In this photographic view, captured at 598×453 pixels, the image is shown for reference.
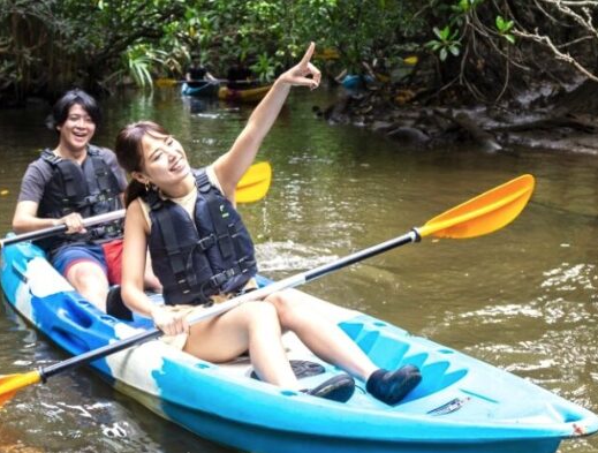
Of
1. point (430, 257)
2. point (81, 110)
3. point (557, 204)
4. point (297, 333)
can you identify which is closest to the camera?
point (297, 333)

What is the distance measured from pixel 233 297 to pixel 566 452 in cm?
119

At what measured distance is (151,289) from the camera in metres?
4.38

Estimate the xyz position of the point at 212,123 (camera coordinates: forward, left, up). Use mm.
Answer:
(14020, 1200, 1425)

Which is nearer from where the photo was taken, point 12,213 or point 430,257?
point 430,257

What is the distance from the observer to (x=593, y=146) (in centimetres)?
965

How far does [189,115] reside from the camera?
1549 cm

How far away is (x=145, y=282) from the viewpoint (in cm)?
440

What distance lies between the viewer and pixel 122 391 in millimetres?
3816

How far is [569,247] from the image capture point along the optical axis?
5976 millimetres

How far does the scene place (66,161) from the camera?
16.3 ft

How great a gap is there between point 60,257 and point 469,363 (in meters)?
2.30

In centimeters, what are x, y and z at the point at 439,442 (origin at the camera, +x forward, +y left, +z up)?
(257, -35, -53)

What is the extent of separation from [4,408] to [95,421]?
14.8 inches

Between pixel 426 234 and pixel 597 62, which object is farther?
pixel 597 62

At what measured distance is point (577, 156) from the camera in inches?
369

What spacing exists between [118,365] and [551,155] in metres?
6.61

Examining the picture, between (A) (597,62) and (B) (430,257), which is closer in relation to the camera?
(B) (430,257)

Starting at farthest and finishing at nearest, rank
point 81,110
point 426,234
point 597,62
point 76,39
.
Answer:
point 76,39 → point 597,62 → point 81,110 → point 426,234

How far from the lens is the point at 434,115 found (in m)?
11.1

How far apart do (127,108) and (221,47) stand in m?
3.70

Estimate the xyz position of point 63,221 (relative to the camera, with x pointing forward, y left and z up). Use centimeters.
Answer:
(471, 109, 2)

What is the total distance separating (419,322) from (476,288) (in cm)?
61
